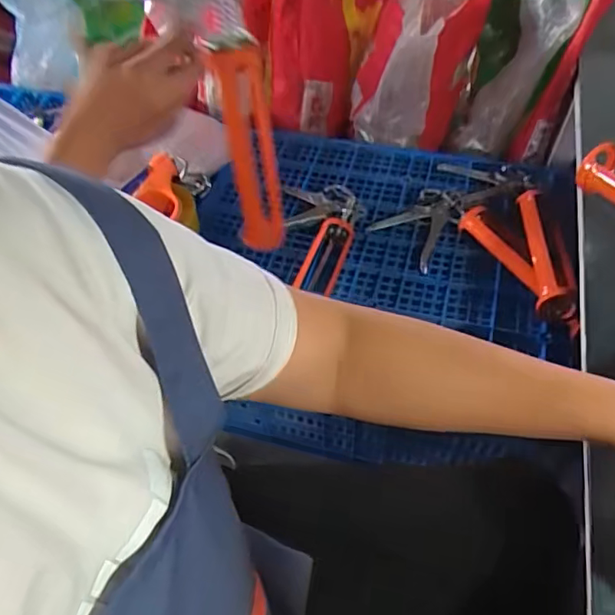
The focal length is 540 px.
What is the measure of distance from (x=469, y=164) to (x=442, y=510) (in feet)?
2.066

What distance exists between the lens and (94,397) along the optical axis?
235 millimetres

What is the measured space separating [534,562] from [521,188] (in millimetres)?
589

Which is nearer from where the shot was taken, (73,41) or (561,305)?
(561,305)

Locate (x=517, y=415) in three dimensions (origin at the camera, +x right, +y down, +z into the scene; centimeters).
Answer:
(13.9, 7.1, 35.7)

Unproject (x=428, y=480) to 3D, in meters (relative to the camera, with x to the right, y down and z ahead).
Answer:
(0.133, 0.191, 0.598)

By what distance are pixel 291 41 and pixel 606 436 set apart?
93.2 cm

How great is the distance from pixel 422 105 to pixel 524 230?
0.338 metres

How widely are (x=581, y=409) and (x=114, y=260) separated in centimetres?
29.2

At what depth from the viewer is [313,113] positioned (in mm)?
1133

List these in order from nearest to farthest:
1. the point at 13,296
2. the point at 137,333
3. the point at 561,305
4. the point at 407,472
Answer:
1. the point at 13,296
2. the point at 137,333
3. the point at 407,472
4. the point at 561,305

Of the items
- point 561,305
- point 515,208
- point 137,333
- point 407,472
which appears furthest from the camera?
point 515,208

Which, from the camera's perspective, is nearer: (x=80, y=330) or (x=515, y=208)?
(x=80, y=330)

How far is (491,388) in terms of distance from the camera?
0.361 meters

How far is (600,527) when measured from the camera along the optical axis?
417 mm

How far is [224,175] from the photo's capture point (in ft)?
3.159

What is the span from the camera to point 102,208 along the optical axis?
0.246m

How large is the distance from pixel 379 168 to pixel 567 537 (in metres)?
0.675

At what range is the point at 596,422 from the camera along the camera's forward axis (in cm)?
34.1

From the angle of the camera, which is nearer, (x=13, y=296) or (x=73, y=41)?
(x=13, y=296)

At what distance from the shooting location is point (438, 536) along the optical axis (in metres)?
0.563

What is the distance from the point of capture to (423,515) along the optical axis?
1.896 feet

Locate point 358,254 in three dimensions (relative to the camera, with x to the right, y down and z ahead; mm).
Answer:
(83, -85, 879)
